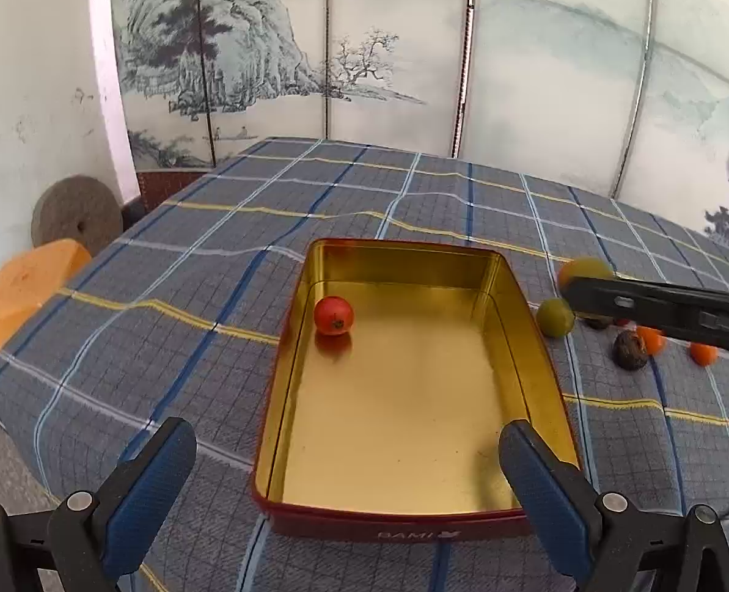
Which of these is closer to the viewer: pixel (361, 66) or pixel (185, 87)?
Pixel (361, 66)

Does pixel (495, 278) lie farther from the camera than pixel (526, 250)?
No

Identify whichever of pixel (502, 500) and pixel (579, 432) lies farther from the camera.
Pixel (579, 432)

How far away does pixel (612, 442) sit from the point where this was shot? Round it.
22 centimetres

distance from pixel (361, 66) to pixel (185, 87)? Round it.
72 centimetres

